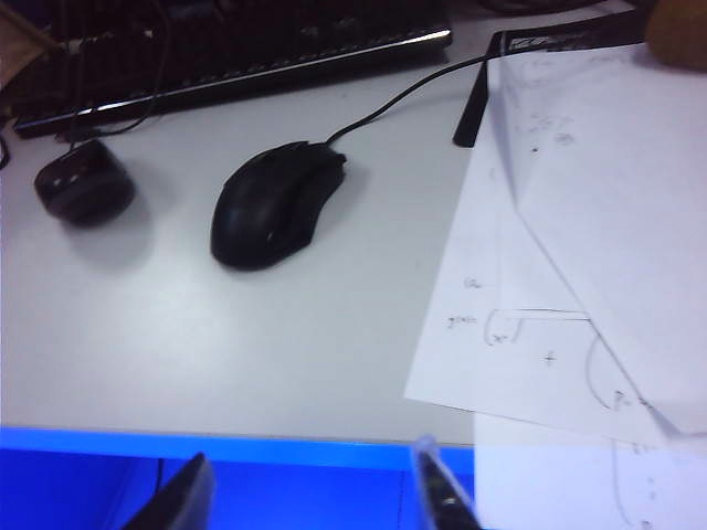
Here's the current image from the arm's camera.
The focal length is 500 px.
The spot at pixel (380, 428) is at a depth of 214 mm.
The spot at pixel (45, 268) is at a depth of 338 mm.
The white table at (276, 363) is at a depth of 249 mm.
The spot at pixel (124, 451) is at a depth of 230 mm.
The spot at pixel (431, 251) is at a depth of 287 mm.
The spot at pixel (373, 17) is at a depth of 480 mm.
